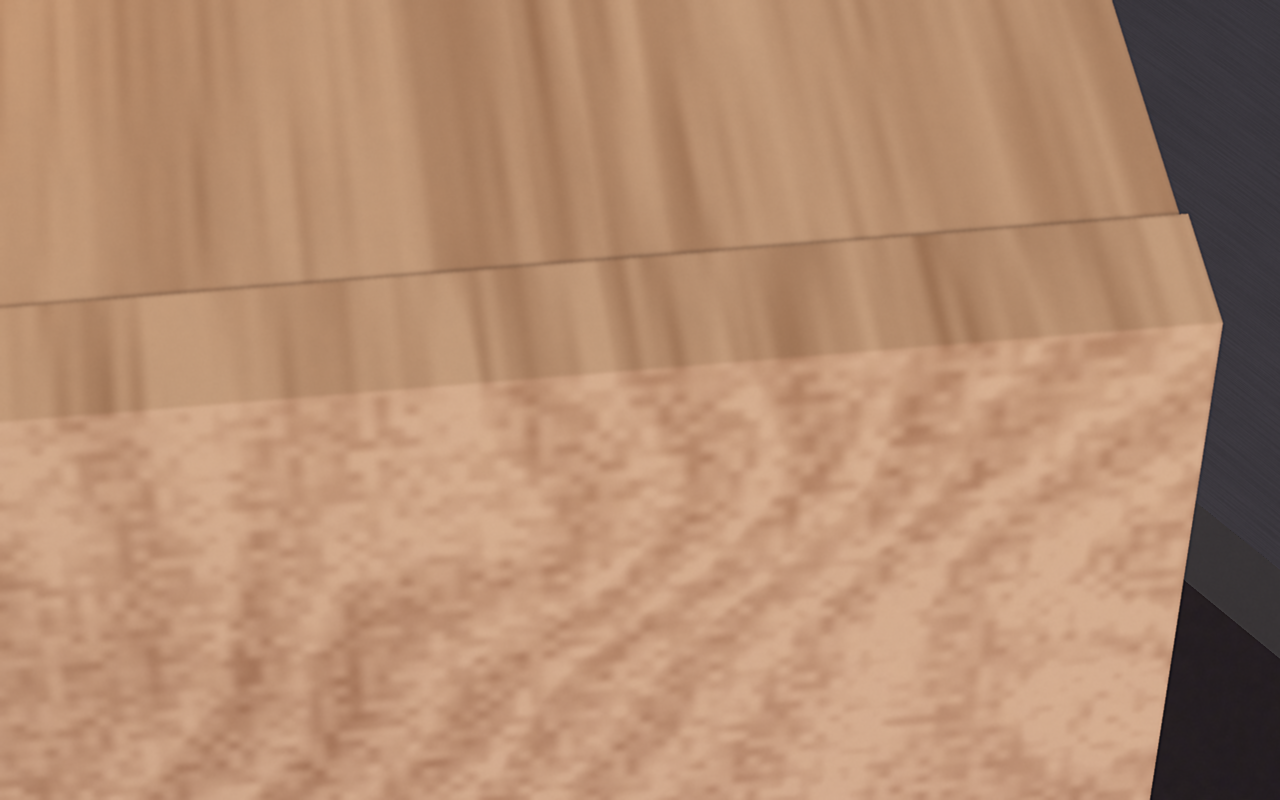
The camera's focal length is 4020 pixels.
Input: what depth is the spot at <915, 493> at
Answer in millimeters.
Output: ~306 mm.
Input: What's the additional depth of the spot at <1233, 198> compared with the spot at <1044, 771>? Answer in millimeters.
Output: ~1918 mm.
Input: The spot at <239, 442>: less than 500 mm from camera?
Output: Yes.
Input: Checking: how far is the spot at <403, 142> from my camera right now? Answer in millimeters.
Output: ~311 mm.
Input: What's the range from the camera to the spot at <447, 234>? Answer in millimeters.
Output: ~304 mm.
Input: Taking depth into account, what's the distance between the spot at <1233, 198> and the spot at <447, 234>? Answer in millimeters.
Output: ~1980 mm.
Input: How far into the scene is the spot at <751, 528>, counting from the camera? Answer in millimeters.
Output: ~307 mm.
